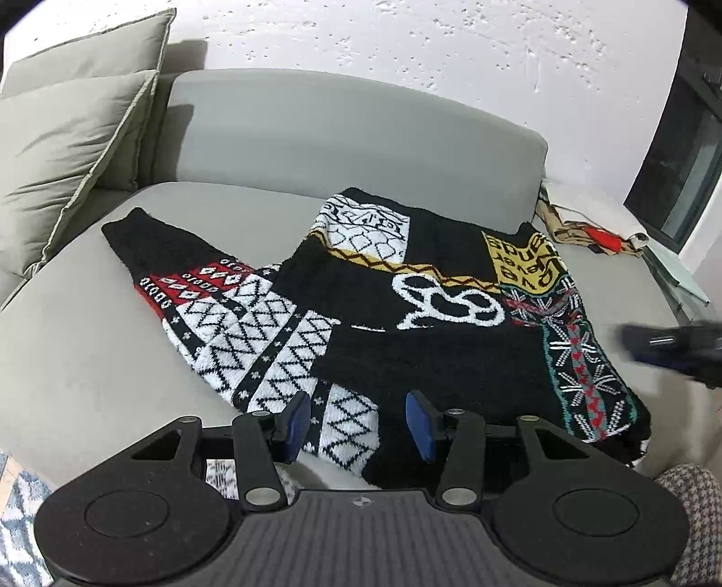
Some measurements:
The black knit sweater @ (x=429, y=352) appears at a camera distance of 317 millimetres.
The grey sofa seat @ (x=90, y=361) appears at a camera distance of 237 millimetres.
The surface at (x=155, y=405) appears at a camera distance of 227 millimetres.
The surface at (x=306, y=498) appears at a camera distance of 63 millimetres.
